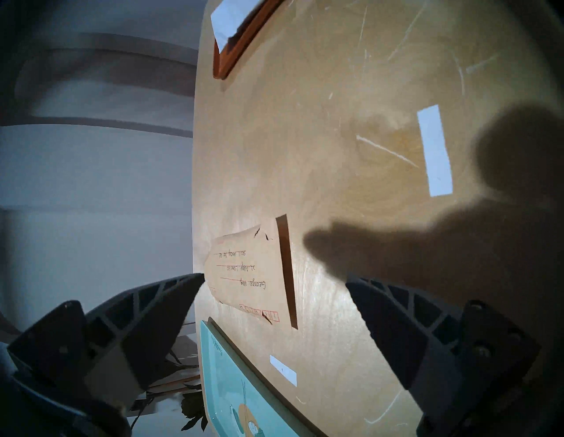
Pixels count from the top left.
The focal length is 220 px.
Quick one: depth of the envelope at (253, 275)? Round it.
20 centimetres
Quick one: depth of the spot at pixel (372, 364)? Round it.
12 centimetres
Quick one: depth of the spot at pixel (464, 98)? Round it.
8 centimetres
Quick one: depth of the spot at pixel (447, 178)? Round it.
9 centimetres
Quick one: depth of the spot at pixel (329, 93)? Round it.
15 centimetres
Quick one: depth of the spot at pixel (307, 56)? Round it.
17 centimetres
